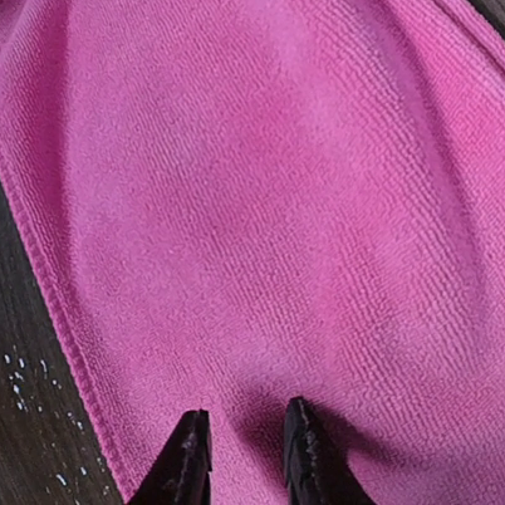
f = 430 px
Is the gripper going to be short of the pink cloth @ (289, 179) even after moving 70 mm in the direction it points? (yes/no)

no

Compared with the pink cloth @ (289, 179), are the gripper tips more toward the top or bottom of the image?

bottom

